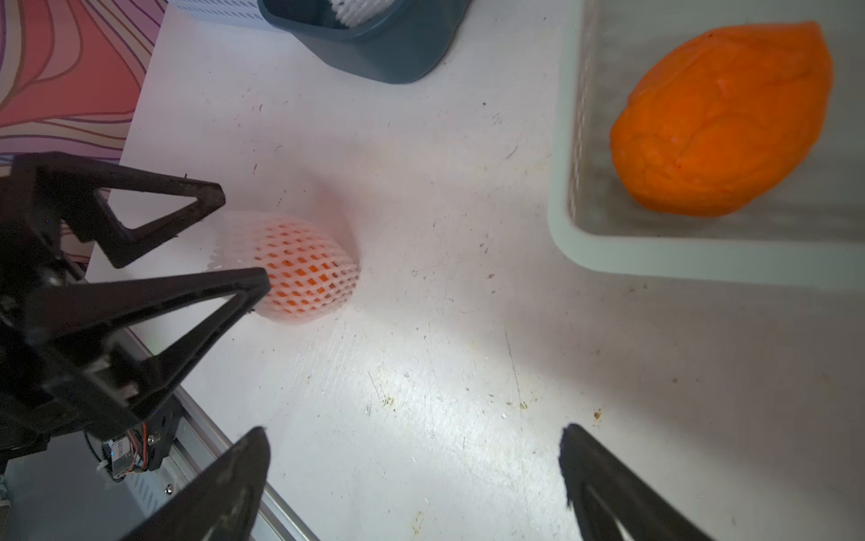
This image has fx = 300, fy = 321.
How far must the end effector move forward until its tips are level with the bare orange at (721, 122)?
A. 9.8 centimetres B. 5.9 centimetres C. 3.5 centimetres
B.
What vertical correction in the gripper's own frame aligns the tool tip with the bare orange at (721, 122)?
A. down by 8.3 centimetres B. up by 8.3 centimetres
B.
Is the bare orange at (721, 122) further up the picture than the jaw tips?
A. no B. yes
B.
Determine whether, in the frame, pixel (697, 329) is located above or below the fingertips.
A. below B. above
B.
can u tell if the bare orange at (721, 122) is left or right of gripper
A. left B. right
B.
